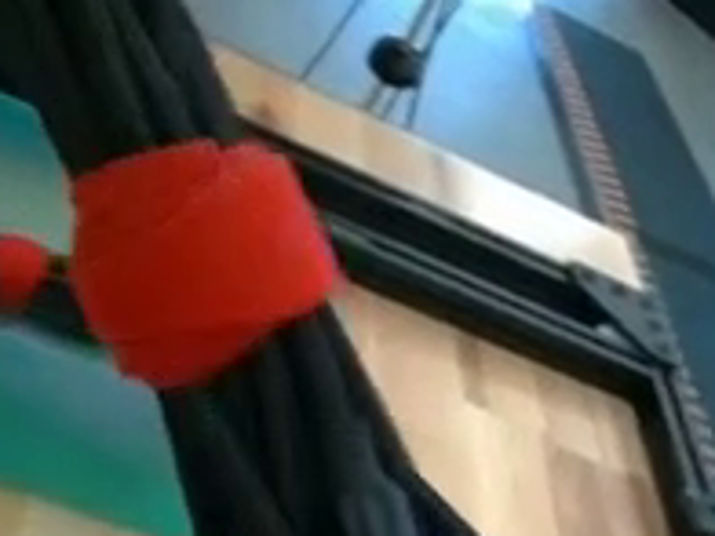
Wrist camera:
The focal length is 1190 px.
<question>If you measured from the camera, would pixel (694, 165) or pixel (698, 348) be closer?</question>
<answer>Pixel (698, 348) sits closer.</answer>
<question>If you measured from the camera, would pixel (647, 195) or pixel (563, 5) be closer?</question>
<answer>Pixel (647, 195) sits closer.</answer>
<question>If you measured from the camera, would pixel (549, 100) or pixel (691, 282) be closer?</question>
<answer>Pixel (691, 282) sits closer.</answer>
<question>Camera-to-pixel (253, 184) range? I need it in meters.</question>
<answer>Somewhere near 0.10 m.</answer>
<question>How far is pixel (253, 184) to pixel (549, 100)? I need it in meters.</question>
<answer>The distance is about 3.66 m.</answer>
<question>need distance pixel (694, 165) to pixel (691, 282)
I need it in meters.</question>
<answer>Roughly 0.81 m in a straight line.</answer>
